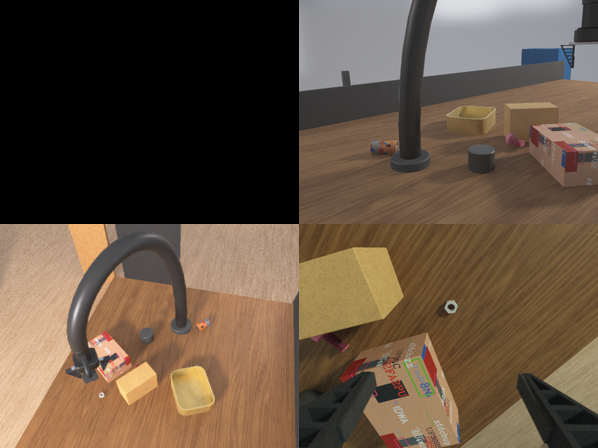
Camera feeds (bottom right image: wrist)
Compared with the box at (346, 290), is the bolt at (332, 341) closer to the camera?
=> No.
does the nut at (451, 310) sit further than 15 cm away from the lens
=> Yes.
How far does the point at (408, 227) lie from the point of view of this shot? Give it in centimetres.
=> 22.7 cm.
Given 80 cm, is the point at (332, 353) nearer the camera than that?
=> Yes.
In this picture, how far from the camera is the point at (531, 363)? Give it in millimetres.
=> 312 mm.
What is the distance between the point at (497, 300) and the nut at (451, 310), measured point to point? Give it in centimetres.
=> 6.7 cm.
